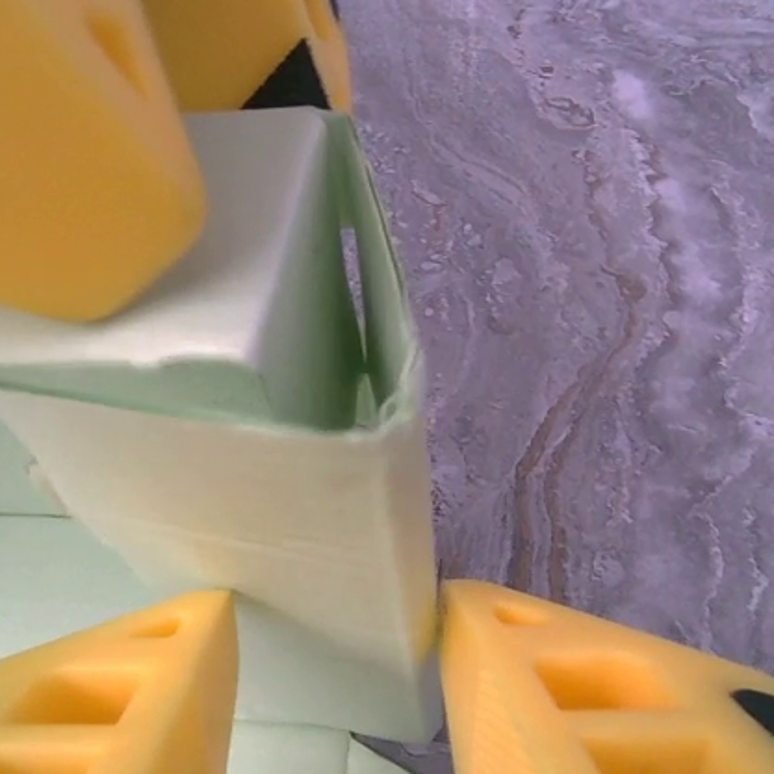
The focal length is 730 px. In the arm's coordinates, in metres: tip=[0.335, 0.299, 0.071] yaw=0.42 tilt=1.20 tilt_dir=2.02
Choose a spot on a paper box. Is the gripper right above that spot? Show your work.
Paper box: at (271, 511)
Spot straight below the gripper: (337, 618)
Gap right in the picture: about -0.004 m
Gap up in the picture: about 0.000 m
Picture right, in the arm's axes = (cos(yaw), sin(yaw)) = (cos(0.42), sin(0.42)) = (0.913, 0.408)
Picture up, in the arm's axes = (-sin(yaw), cos(yaw)) = (-0.408, 0.913)
Move = gap right * picture right + gap up * picture up = -0.004 * (0.913, 0.408) + 0.000 * (-0.408, 0.913) = (-0.004, -0.002) m
Goal = tip + move = (0.335, 0.299) + (-0.004, -0.002) = (0.331, 0.297) m
Length of the move = sqrt((-0.004)^2 + (-0.002)^2) = 0.004 m
Lined up (within 0.02 m)? 0.004 < 0.02, so yes
